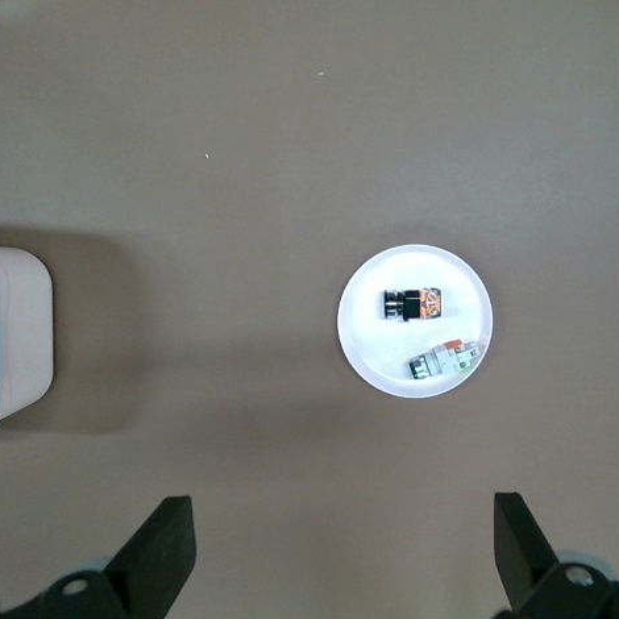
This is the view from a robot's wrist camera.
the white plate range from camera:
62.9 cm
width (the white plate):
18.6 cm
